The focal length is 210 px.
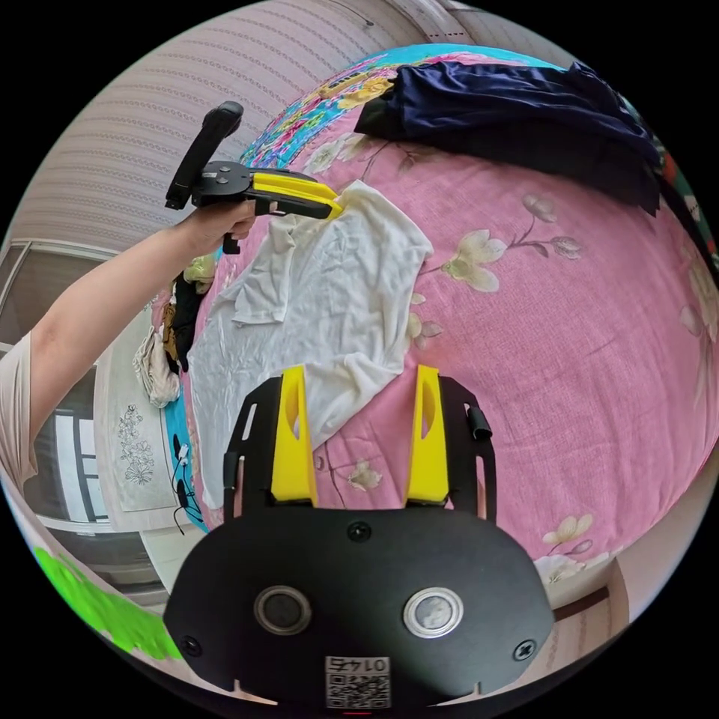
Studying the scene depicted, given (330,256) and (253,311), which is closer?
(330,256)

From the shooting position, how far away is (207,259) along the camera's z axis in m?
0.464

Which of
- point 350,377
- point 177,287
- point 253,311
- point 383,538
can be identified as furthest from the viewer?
point 177,287

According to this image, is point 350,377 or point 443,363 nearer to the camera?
point 443,363

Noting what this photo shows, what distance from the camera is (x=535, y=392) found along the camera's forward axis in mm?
108

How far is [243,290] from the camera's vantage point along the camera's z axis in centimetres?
34.3

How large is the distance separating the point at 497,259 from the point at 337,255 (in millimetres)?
168

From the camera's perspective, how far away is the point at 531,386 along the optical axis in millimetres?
110

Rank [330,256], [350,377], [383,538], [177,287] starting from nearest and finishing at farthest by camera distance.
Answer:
[383,538], [350,377], [330,256], [177,287]

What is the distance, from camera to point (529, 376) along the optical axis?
11.1cm

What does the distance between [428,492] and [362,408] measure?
13.2 centimetres

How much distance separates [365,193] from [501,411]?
252mm

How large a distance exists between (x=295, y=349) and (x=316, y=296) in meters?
0.071

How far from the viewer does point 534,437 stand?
106 millimetres

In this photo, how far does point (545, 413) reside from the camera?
103 millimetres

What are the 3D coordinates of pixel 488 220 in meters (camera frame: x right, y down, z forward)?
(0.107, -0.123, 0.129)

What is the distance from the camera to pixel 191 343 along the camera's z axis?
57.4cm

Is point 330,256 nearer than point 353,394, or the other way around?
point 353,394

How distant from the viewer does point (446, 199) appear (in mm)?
151

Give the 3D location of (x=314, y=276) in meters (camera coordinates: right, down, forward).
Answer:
(-0.058, -0.115, 0.244)

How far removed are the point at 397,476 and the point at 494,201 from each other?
257 millimetres

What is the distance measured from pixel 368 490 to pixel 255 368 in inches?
9.75

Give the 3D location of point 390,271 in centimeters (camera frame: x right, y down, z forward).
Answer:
(2.6, -8.5, 17.1)
